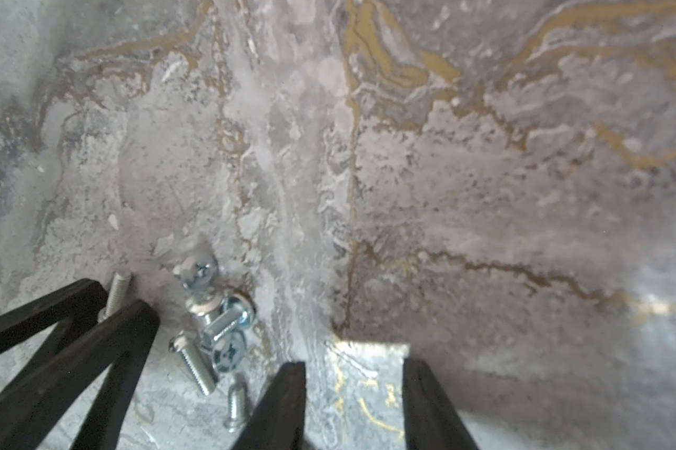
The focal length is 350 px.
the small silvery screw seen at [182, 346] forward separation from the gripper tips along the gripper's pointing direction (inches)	1.1
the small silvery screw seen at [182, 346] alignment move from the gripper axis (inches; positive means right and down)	(-2.6, 0.9)
